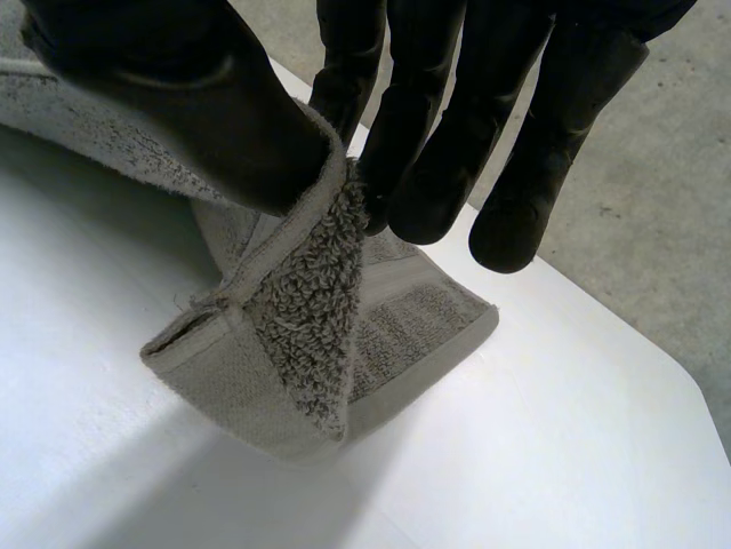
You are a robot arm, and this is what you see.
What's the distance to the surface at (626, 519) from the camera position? Estimated at 30.8 centimeters.
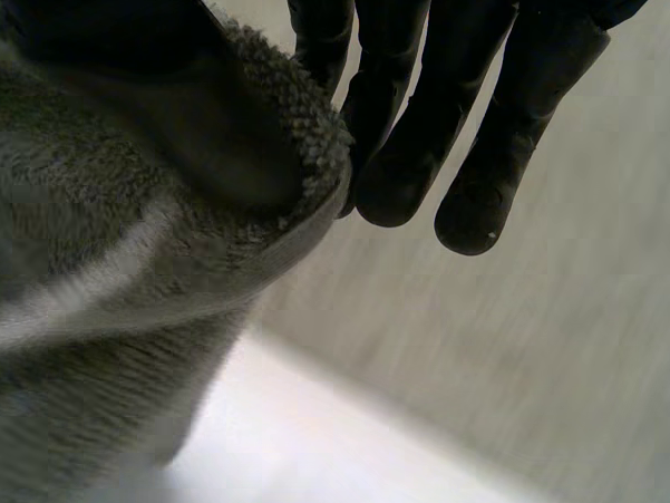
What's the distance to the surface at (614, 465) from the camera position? Estimated at 59.8 centimeters.
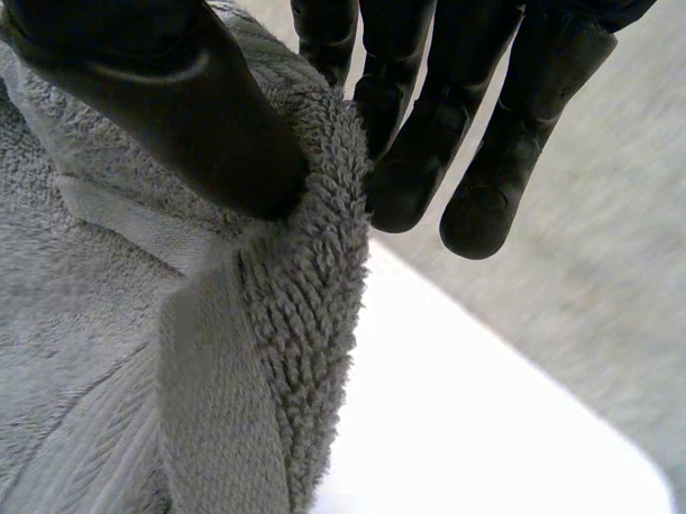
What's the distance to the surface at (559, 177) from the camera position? Estimated at 60.0 centimeters.
